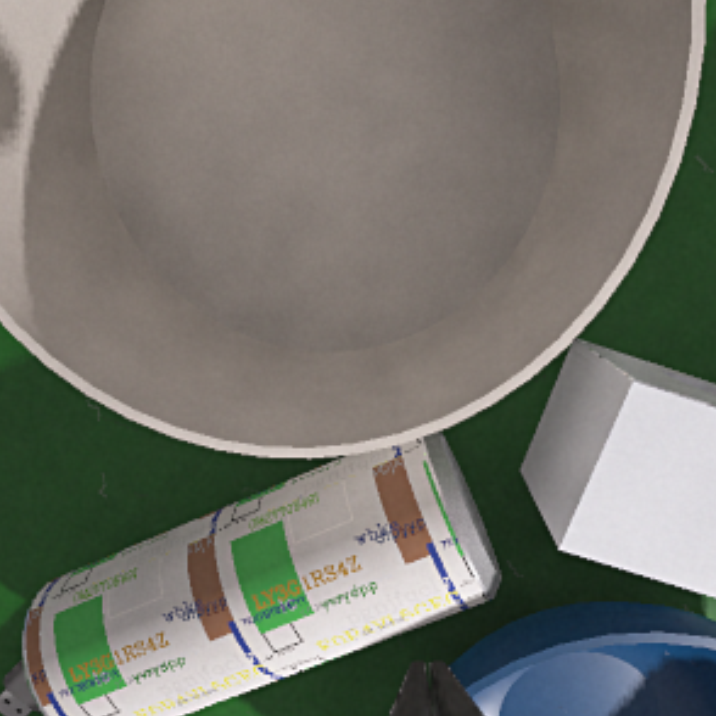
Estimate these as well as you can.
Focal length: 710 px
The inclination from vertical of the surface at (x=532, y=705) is 90°.
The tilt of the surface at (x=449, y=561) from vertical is 88°.
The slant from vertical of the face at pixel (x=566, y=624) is 14°.
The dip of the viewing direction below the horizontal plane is 78°.
